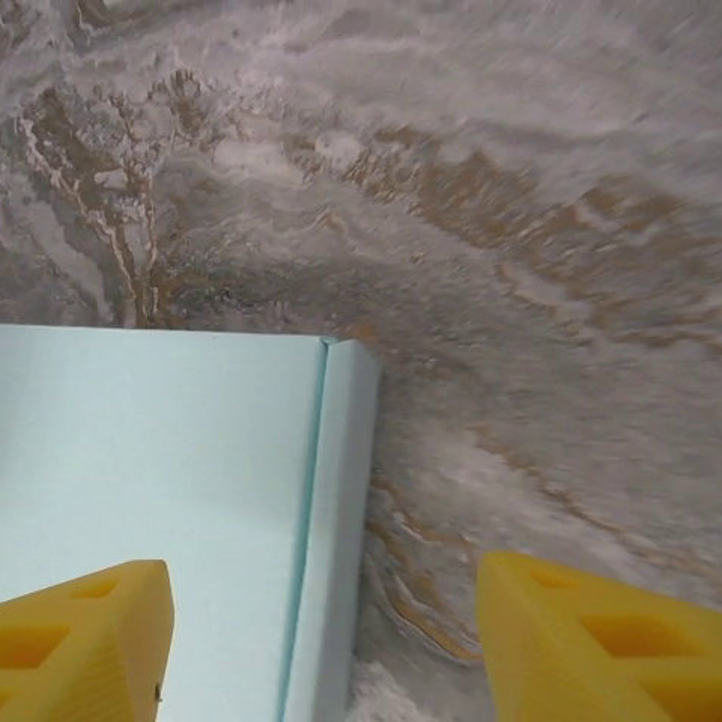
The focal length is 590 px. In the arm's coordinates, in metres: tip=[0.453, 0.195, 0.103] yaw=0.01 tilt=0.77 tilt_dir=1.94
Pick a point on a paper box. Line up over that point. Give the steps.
Paper box: at (103, 482)
Spot straight below the gripper: (414, 554)
Gap right in the image ≈ -0.075 m
Gap up in the image ≈ 0.021 m
Image right, in the arm's axes = (cos(yaw), sin(yaw)) = (cos(0.01), sin(0.01)) = (1.000, 0.010)
Image up, in the arm's axes = (-sin(yaw), cos(yaw)) = (-0.010, 1.000)
Move = gap right * image right + gap up * image up = -0.075 * (1.000, 0.010) + 0.021 * (-0.010, 1.000) = (-0.075, 0.020) m
Goal = tip + move = (0.453, 0.195) + (-0.075, 0.020) = (0.378, 0.215) m
Distance to move = sqrt((-0.075)^2 + 0.020^2) = 0.078 m
Lined up already (within 0.02 m)? 0.078 >= 0.02, so no
